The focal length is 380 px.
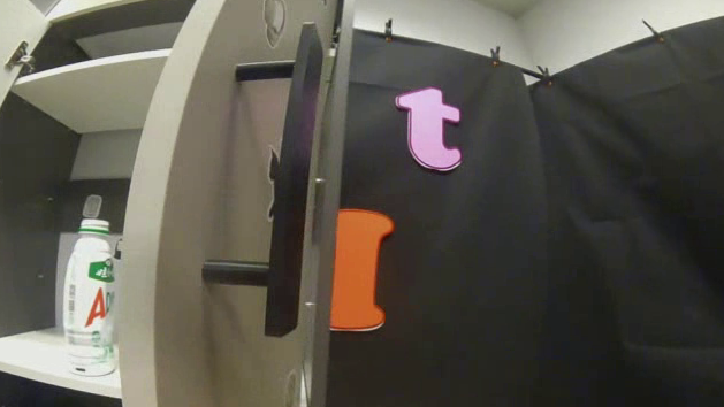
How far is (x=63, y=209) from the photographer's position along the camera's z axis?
56.0cm

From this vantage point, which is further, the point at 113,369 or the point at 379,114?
the point at 379,114

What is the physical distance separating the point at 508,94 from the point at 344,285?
86.4 centimetres

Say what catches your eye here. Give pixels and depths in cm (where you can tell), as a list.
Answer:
- bottle (91,300): 31.6 cm
- dark bar handle (284,185)

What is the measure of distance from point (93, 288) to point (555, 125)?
4.034 ft

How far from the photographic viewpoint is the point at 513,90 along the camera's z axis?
1105 mm

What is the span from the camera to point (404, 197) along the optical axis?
906 mm

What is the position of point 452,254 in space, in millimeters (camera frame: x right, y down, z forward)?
(229, 139, 893)

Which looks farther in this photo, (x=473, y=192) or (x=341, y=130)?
(x=473, y=192)

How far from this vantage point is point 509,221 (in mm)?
953

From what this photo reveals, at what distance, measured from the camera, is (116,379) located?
0.302 metres

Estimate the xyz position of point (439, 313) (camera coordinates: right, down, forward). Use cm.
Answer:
(19.4, 29.8, 84.7)

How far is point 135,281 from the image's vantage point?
0.318 feet

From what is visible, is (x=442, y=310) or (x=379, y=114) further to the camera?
(x=379, y=114)

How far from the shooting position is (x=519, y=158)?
1.021 m

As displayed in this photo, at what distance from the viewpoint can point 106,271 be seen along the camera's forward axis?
1.131 feet

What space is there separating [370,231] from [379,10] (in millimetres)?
1083

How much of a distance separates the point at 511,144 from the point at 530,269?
0.417m
